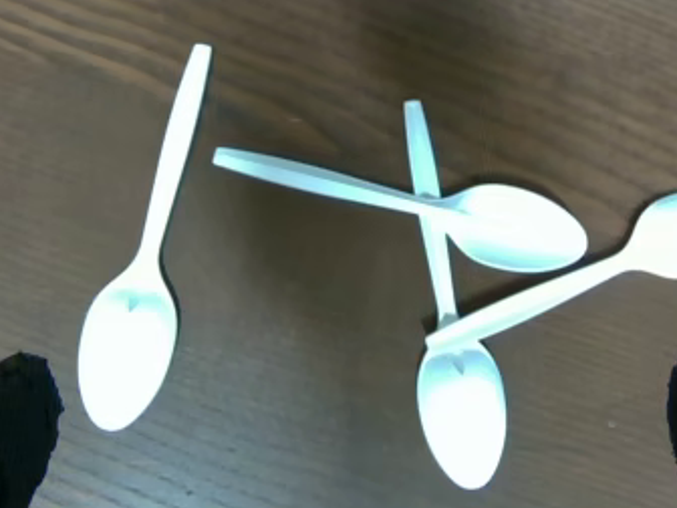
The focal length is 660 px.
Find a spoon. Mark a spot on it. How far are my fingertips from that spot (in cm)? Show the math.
Where the fingertips would meet: pixel (349, 392), depth: about 9.5 cm
Spoon: pixel (129, 327), depth: about 26.5 cm
Ahead = object depth - fingertip depth = 26.5 - 9.5 = 17.0 cm
Right of the fingertips: about -9.1 cm
Down from the fingertips: about 3.4 cm
Total distance = sqrt(ahead^2 + right^2 + down^2) = sqrt(17.0^2 + (-9.1)^2 + 3.4^2) = 19.6 cm
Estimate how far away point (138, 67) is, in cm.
30.4
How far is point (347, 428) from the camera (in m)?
0.271
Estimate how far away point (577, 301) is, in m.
0.296
